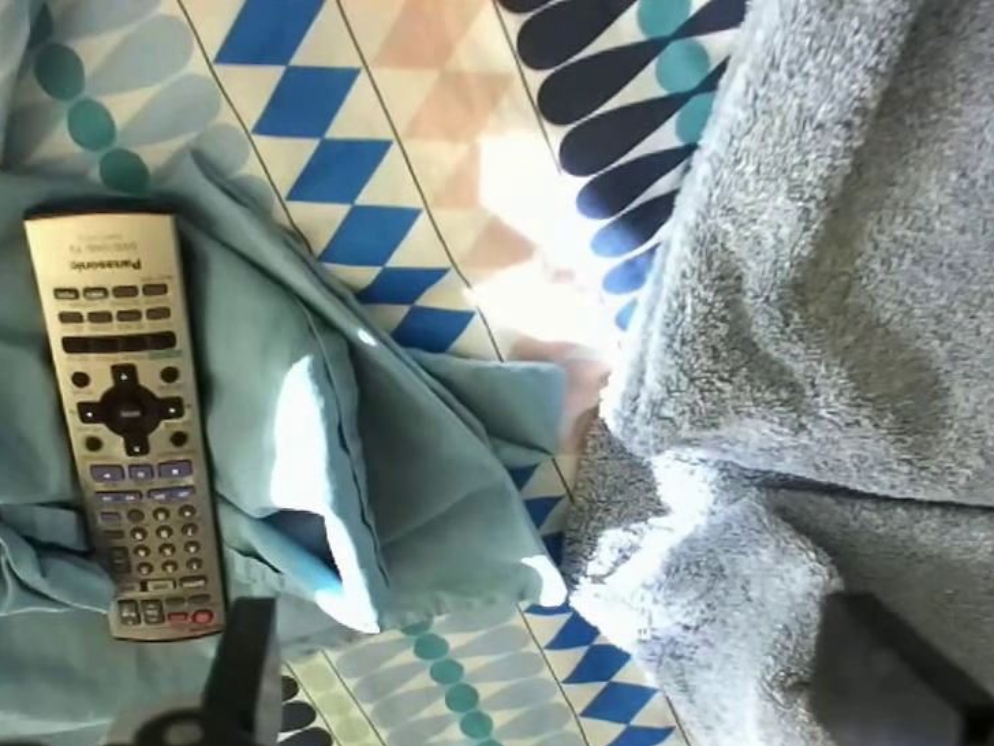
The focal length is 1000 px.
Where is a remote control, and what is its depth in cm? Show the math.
Position in the image: (105, 261)
Endpoints: (68, 433), (199, 413)
Span in pixels = sqrt((199 - 68)^2 + (433 - 413)^2) = 133 px
Real span: about 4.9 cm
Distance from the camera = focal length * real span / span in pixels = 1000 * 4.9 / 133 = 36.8 cm
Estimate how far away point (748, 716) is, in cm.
41.7
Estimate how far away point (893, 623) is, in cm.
14.1
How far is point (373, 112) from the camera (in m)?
0.341
